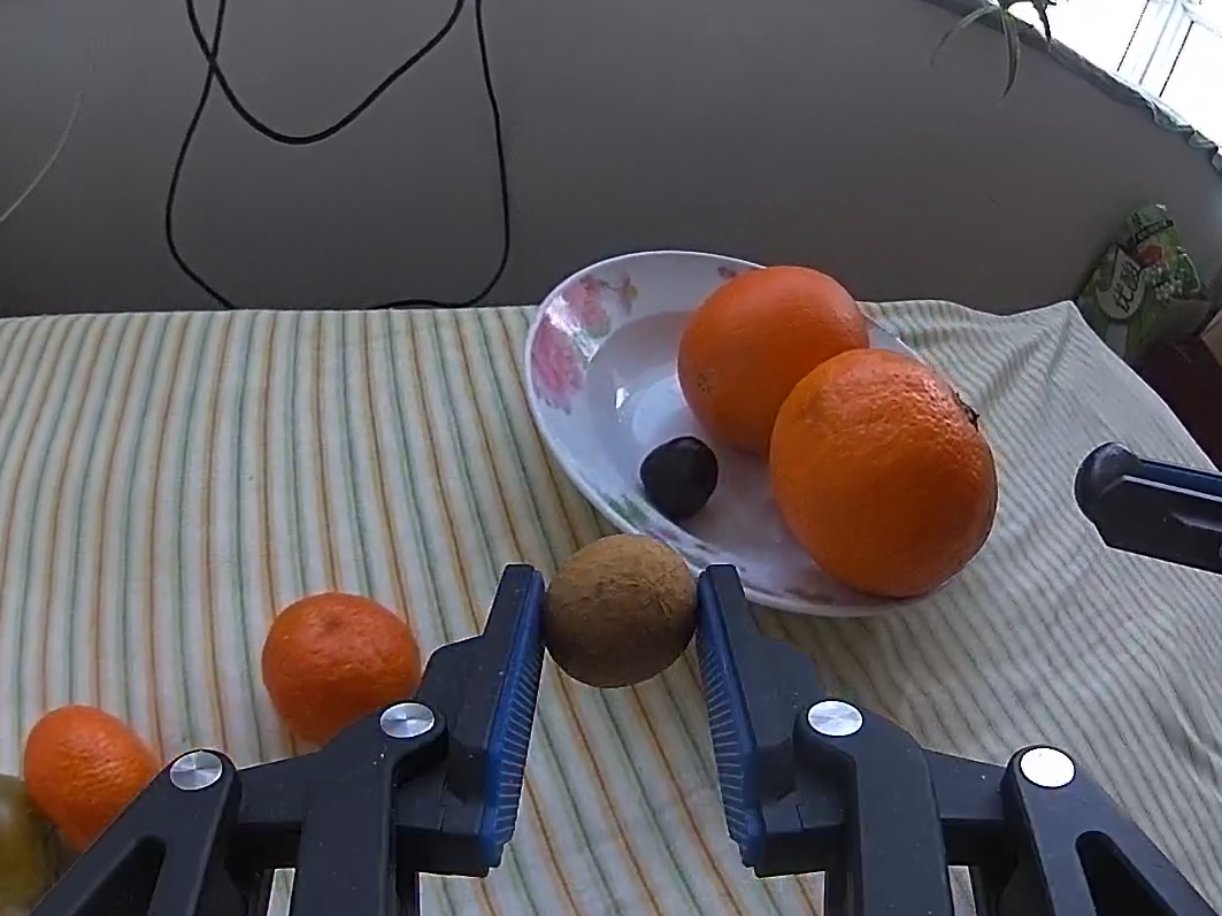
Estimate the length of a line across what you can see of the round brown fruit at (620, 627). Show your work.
Physical size: about 2.6 cm
Edges: (620, 535), (620, 687)
Size in pixels = 687 - 535 = 152 px
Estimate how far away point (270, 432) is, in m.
0.218
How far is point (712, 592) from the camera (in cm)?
11.2
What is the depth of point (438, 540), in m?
0.208
